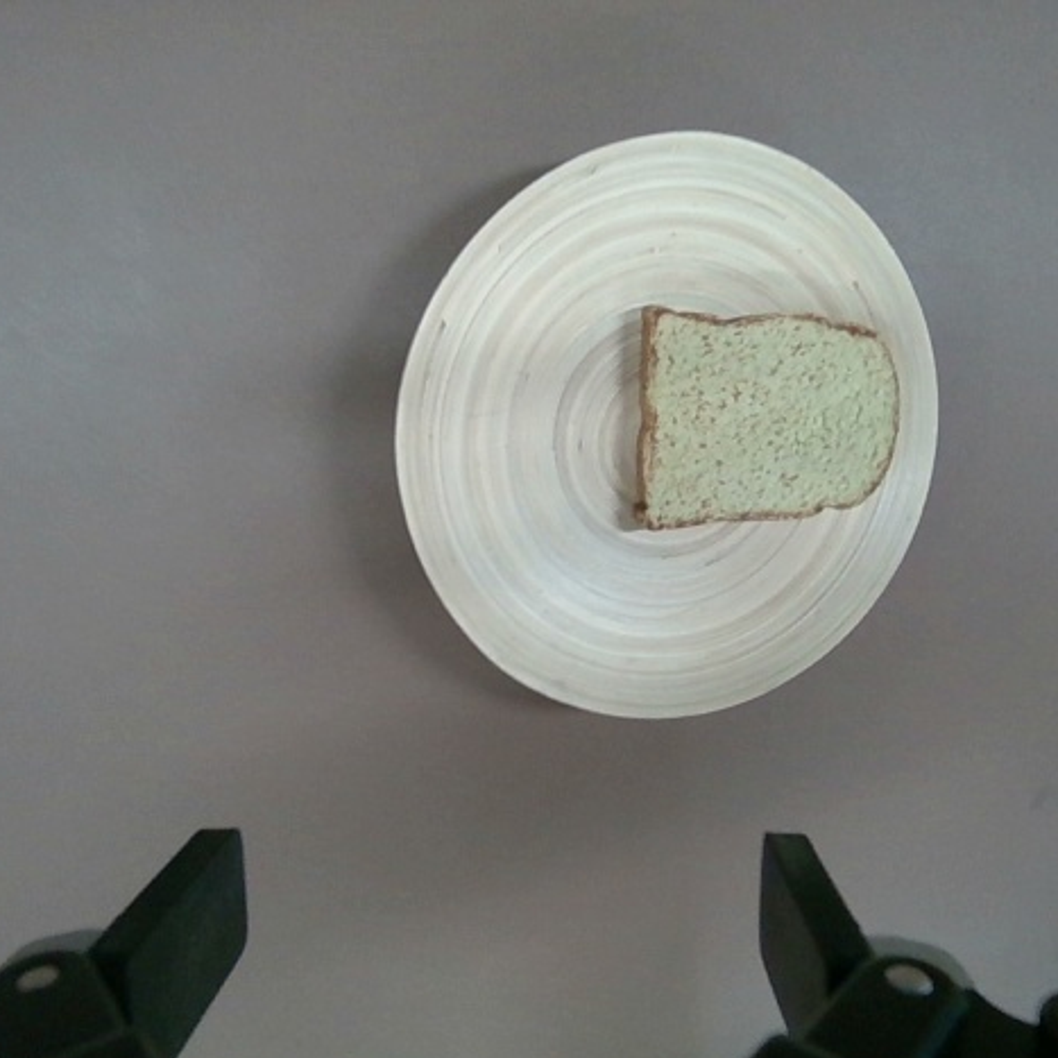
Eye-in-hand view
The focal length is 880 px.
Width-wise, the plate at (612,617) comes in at 300 millimetres.
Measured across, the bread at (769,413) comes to 142 millimetres.
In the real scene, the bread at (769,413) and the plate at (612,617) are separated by 139 millimetres, point to point.
